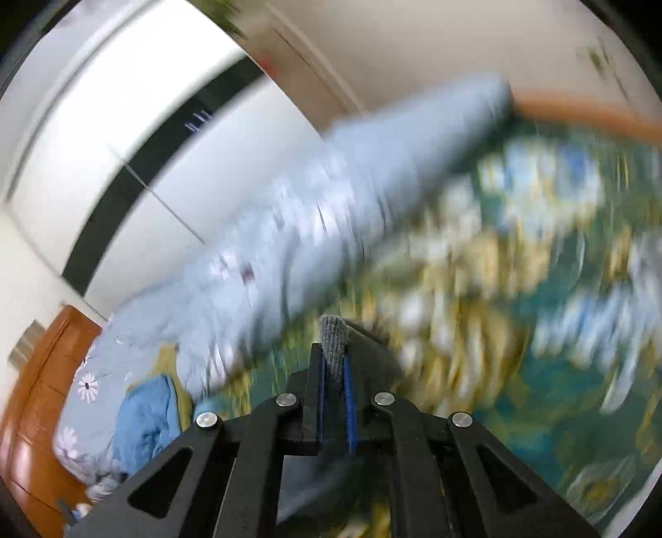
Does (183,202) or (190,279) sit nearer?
(190,279)

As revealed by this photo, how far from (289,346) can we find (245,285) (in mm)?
159

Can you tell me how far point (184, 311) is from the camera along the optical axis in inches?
30.52

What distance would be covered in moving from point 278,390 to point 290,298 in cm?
12.9

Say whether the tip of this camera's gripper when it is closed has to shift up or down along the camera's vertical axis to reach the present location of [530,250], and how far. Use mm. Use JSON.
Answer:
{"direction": "up", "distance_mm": 72}

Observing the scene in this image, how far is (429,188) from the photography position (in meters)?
0.335

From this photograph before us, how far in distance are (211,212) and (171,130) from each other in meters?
0.614

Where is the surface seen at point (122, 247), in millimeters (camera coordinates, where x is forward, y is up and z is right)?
(1280, 252, -1395)

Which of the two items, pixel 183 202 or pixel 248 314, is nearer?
pixel 248 314

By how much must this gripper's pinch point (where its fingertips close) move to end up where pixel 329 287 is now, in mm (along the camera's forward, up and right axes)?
(223, 33, -2)

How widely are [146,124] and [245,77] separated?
676mm

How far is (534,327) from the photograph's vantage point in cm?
16.1

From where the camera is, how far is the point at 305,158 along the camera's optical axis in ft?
3.379

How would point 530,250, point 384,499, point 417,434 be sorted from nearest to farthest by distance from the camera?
1. point 417,434
2. point 384,499
3. point 530,250

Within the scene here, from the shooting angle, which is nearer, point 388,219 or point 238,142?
point 388,219

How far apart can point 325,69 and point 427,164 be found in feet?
9.618

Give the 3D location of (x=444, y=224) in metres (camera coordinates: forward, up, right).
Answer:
(0.310, 0.081, 0.152)

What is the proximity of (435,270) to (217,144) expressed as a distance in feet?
4.967

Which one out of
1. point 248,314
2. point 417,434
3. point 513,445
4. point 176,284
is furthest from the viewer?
point 176,284

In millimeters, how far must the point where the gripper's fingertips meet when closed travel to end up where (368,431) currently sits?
64

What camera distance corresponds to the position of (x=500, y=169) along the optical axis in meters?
0.292

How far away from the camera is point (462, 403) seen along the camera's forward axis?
0.550 ft

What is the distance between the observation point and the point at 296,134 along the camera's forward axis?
1391 mm

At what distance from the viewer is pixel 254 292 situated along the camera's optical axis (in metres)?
0.401

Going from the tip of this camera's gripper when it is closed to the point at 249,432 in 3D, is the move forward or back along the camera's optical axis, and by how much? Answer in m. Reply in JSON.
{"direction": "back", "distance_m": 0.069}

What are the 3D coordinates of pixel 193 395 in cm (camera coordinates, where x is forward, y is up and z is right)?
(40.6, -21.2, -26.3)

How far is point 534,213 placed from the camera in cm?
21.6
